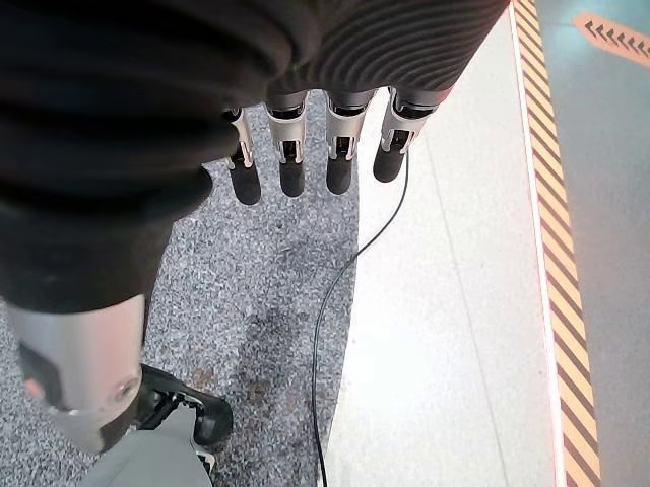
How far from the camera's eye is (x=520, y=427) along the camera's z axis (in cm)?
57.0

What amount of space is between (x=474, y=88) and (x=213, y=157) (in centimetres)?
98.5

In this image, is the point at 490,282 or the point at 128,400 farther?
the point at 490,282

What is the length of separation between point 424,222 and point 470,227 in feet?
0.353

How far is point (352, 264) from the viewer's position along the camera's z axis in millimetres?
597

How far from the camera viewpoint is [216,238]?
549mm

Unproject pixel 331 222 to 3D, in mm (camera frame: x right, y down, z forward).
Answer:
(39, -76, 610)

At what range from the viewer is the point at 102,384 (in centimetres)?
7.0

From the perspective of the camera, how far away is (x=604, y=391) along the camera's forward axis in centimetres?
62.6

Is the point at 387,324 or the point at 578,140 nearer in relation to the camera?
the point at 387,324

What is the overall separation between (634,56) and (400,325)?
1.253m

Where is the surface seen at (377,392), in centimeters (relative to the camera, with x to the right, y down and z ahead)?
(11.0, 21.7, 54.1)

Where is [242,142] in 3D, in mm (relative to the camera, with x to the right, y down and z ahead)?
(-29, -50, 133)

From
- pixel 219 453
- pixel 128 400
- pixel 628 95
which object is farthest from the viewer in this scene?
pixel 628 95

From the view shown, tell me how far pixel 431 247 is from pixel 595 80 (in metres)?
0.835

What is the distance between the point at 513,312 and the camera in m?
0.640

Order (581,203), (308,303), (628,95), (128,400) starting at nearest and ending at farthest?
(128,400) → (308,303) → (581,203) → (628,95)

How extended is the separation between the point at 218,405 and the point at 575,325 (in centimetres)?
70.1

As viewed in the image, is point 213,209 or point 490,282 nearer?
point 213,209

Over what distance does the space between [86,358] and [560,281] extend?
33.27 inches

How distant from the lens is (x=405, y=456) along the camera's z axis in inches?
20.52

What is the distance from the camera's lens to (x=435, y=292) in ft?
2.038

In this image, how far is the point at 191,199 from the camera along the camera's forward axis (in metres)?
0.060
